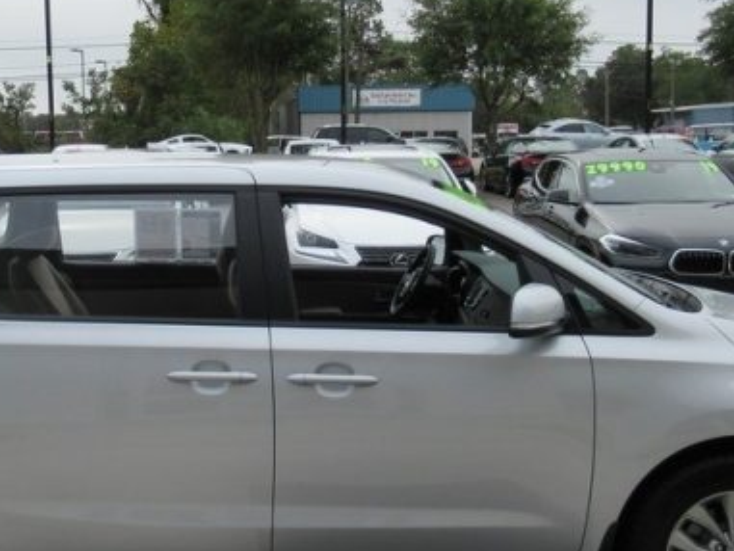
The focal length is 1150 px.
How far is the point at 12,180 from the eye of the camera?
3968 mm

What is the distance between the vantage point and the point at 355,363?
3.84 metres

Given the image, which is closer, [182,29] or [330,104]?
[182,29]

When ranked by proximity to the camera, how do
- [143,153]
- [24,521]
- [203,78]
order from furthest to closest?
[203,78] → [143,153] → [24,521]

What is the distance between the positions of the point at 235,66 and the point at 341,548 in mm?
34007

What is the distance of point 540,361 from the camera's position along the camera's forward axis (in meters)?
3.92

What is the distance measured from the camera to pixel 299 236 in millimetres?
6277

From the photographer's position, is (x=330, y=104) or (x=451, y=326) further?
(x=330, y=104)

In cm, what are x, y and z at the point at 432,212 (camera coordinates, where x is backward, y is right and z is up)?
(-404, 22, 22)

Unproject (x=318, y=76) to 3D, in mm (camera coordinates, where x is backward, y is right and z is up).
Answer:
(-38958, -1650, 6779)

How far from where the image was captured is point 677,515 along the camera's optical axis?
3982mm

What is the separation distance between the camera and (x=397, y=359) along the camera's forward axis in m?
3.86

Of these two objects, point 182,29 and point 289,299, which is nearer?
point 289,299

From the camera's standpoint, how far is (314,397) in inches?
150

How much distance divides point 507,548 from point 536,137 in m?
32.7

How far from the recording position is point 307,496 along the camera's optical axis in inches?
152

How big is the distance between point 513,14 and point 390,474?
36444 millimetres

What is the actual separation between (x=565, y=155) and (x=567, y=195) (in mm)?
1303

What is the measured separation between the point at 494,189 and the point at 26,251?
2839 cm

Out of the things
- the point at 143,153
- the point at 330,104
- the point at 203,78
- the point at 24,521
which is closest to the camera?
the point at 24,521

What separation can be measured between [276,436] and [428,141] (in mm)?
32236

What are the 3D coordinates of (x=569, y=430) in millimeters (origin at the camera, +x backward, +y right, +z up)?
(-3908, 660, -510)

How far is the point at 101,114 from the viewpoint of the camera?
159 feet
